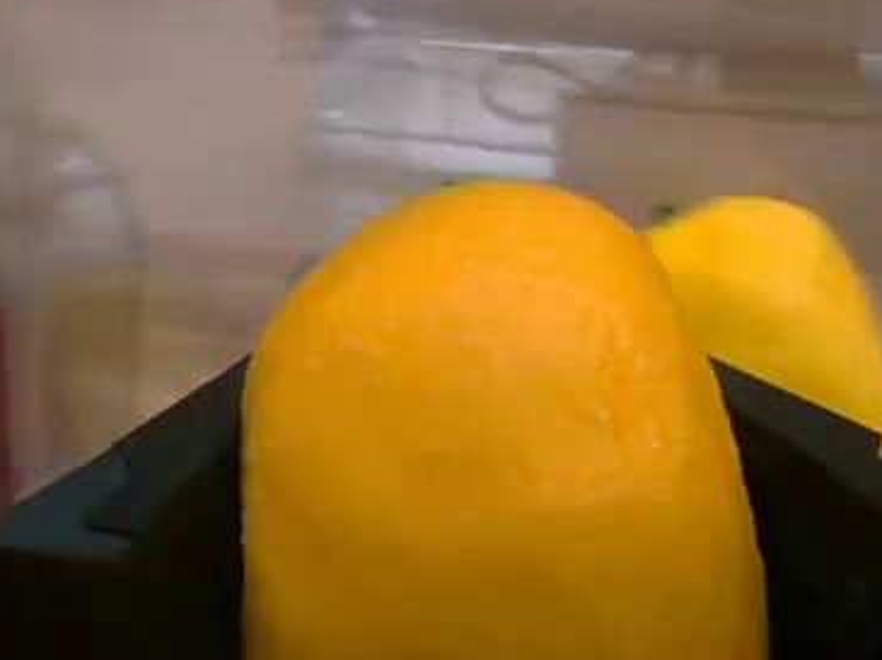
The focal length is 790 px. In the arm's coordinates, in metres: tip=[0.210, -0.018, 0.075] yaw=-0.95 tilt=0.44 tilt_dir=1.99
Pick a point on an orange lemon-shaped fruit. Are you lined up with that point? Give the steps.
Orange lemon-shaped fruit: pixel (498, 443)
Spot straight below the gripper: (492, 378)
Offset right in the picture ≈ 0.014 m
Offset up in the picture ≈ 0.012 m (measured in the arm's xy plane; from this camera angle, the point appears below the landing spot)
Picture right, in the arm's axes = (cos(yaw), sin(yaw)) = (cos(-0.95), sin(-0.95)) = (0.582, -0.813)
Picture up, in the arm's axes = (-sin(yaw), cos(yaw)) = (0.813, 0.582)
Move = offset right · picture right + offset up · picture up = 0.014 · (0.582, -0.813) + 0.012 · (0.813, 0.582) = (0.018, -0.004) m
Goal = tip + move = (0.210, -0.018) + (0.018, -0.004) = (0.228, -0.022) m
Distance to move = √(0.018² + (-0.004)²) = 0.018 m
Lined up (within 0.02 m)? 0.018 < 0.02, so yes
